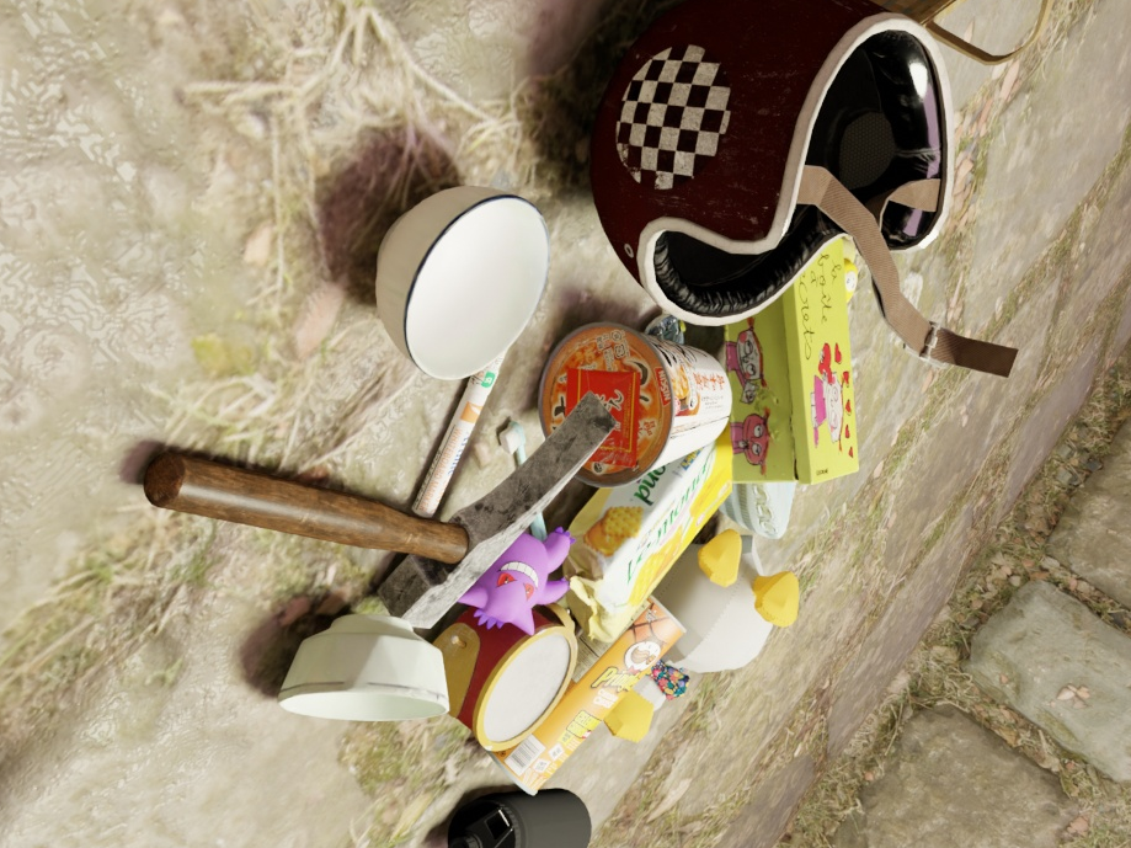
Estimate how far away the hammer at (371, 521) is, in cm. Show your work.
Edges: (142, 486), (615, 423)
Actual size across the view ≈ 30.4 cm
Size in the image = √((615 - 142)² + (486 - 423)²) = 477 px
Focal length ≈ 1130 px
Depth = focal length × actual size / size in the image = 1130 × 30.4 / 477 = 72.0 cm
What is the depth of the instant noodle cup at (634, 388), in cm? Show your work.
Edges: (537, 404), (732, 404)
Actual size across the view ≈ 15.3 cm
Size in the image = 732 - 537 = 195 px
Depth = focal length × actual size / size in the image = 1130 × 15.3 / 195 = 88.7 cm
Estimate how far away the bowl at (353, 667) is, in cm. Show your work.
Edges: (277, 695), (448, 695)
Actual size across the view ≈ 12.0 cm
Size in the image = 448 - 277 = 171 px
Depth = focal length × actual size / size in the image = 1130 × 12.0 / 171 = 79.3 cm
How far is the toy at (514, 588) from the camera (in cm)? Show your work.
Edges: (568, 532), (479, 625)
Actual size across the view ≈ 10.4 cm
Size in the image = √((568 - 479)² + (625 - 532)²) = 129 px
Depth = focal length × actual size / size in the image = 1130 × 10.4 / 129 = 91.1 cm
